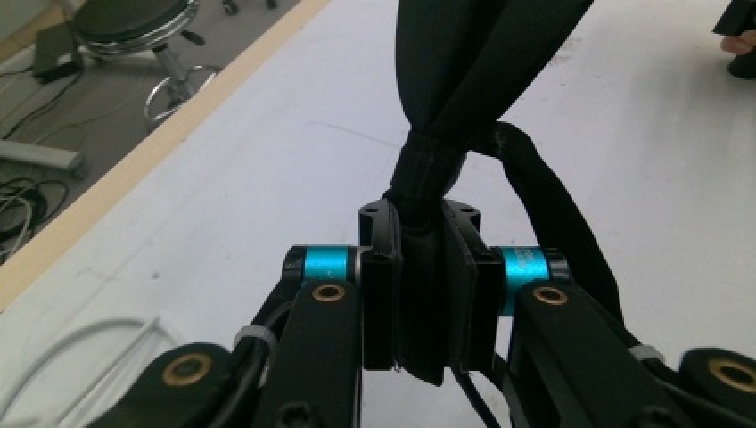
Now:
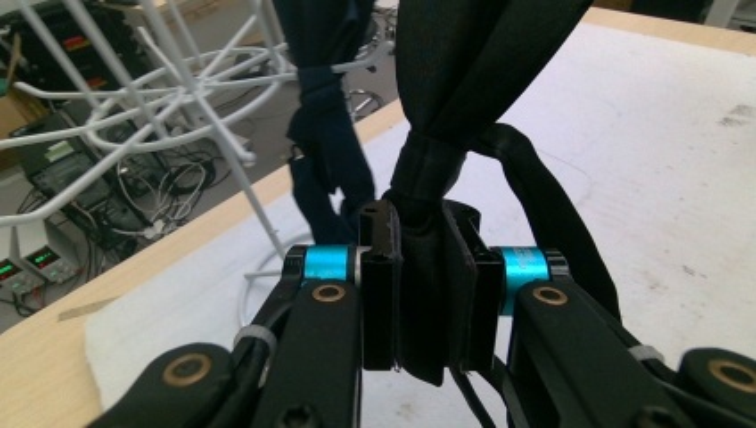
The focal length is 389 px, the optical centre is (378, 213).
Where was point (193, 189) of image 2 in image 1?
[20, 230]
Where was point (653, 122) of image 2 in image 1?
hidden
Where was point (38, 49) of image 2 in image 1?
out of view
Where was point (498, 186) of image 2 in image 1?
[321, 196]
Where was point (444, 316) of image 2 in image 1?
on the gripper
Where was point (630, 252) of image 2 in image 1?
hidden
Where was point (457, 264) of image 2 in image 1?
on the gripper
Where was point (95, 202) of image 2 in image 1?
out of view
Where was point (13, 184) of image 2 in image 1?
out of view
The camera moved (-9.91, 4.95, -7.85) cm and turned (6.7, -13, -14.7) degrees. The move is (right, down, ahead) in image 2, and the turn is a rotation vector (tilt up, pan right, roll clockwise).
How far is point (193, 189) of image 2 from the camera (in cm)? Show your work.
Same point in image 1: (20, 230)
Lens distortion: small
With the camera's turn undone = (20, 230) rotated by (-6.7, 13, 14.7) degrees = (157, 202)
Shift in x = 157 - 193 = -36 px
Pixels from centre = 157 - 378 = -221 px
Depth = (focal length * move right - pixels from centre * move ahead) / shift = (389 * (-9.91) - (-221) * (-7.85)) / (-36) = (-3854.99 - 1734.85) / (-36) = -5589.84 / (-36) = 155.3 cm
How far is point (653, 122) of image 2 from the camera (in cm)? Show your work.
Same point in image 1: hidden, so can't triangulate
Estimated depth ~ 43.5 cm
